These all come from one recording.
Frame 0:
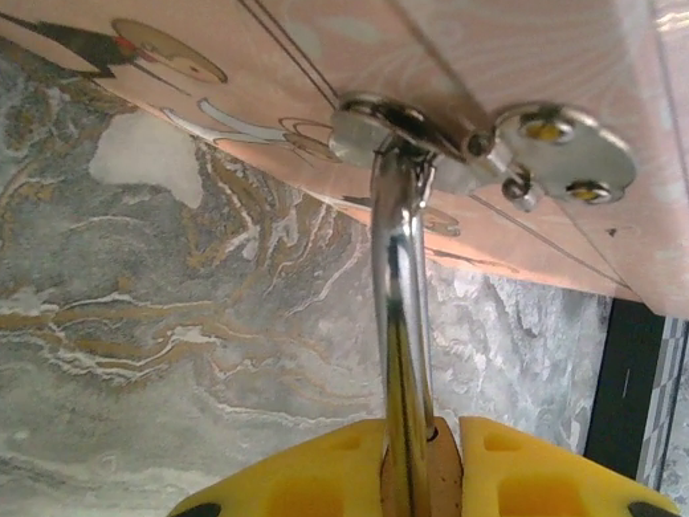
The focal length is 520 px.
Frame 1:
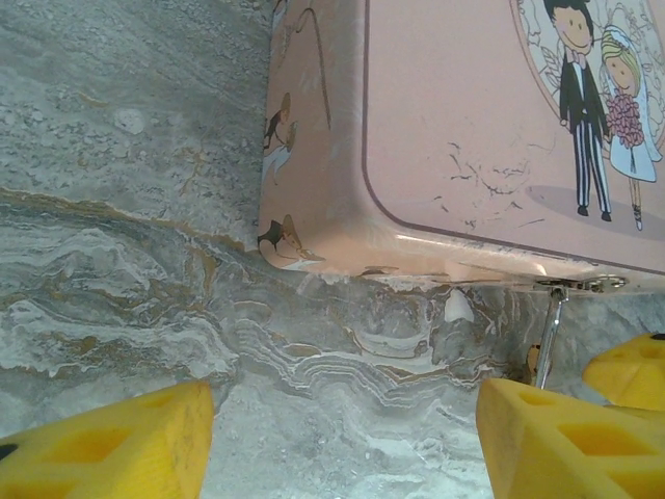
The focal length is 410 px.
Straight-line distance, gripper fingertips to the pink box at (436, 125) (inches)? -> 3.1 in
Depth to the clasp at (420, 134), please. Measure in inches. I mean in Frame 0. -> 2.5 in
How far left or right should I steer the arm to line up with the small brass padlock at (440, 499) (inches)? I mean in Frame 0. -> right: 0.1 in
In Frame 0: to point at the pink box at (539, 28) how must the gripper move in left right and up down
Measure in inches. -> right: 0.4 in, then up: 2.8 in
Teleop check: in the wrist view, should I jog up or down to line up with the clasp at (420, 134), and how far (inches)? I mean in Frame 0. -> up: 2.3 in
